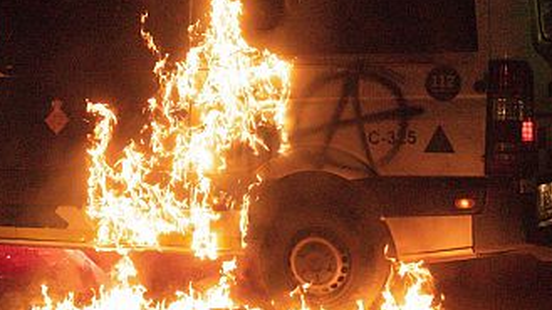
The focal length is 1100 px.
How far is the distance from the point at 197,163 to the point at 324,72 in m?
1.00

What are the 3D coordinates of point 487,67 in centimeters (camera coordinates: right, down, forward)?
(119, -49, 616)

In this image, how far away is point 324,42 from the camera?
6.48 meters

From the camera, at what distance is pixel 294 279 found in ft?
21.7

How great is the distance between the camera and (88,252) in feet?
27.6

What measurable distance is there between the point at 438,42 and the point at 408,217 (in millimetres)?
1020

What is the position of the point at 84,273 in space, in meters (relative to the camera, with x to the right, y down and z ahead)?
(-1.37, 0.85, 7.86)

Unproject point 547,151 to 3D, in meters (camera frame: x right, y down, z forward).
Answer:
(1.58, -0.02, 6.42)

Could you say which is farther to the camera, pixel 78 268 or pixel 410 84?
pixel 78 268

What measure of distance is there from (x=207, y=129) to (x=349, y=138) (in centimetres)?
92

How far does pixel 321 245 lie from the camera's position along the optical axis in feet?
21.6

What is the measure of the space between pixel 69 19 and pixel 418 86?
2.37 meters

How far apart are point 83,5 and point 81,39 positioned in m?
0.22

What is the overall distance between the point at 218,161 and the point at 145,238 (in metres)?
0.76

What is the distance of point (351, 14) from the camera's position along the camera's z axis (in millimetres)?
6446

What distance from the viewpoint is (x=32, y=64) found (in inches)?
282

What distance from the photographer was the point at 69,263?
26.7 feet

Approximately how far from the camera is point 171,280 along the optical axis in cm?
794

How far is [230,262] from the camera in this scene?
23.4ft

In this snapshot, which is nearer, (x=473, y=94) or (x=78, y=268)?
(x=473, y=94)
